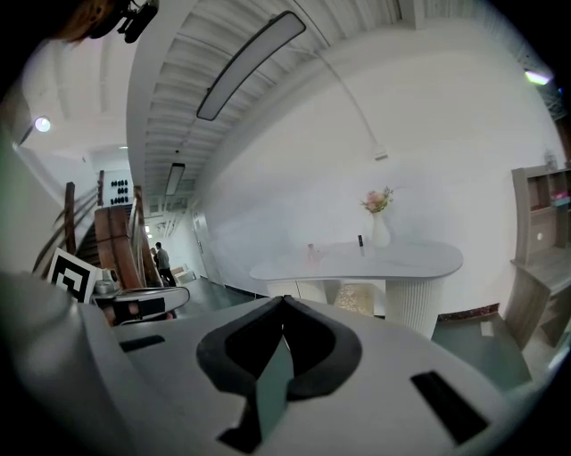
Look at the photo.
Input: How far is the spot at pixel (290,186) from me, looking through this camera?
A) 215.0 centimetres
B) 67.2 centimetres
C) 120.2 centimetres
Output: C
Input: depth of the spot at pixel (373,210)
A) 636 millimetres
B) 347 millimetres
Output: A
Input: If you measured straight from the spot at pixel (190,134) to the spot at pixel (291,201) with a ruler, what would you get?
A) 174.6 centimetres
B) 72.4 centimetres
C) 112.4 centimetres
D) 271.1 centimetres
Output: A
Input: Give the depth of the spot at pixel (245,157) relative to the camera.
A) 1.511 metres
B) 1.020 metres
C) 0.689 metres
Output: A
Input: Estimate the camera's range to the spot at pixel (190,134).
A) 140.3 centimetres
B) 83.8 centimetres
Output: A
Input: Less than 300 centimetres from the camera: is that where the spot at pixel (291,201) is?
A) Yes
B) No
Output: A
